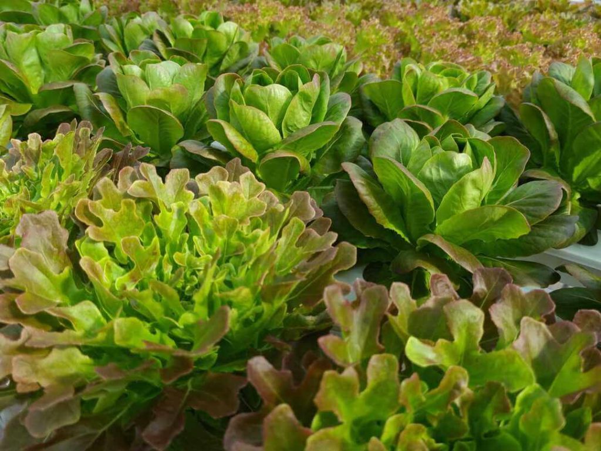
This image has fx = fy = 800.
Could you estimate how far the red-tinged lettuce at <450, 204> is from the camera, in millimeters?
About 802 mm from the camera.
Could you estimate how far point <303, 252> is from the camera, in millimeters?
About 690 mm from the camera.
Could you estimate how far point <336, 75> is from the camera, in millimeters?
About 1072 mm from the camera.
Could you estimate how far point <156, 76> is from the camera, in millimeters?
About 977 mm from the camera.
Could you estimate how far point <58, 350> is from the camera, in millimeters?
About 629 mm from the camera.
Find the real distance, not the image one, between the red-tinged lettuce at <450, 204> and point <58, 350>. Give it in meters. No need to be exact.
The distance is about 0.40 m.
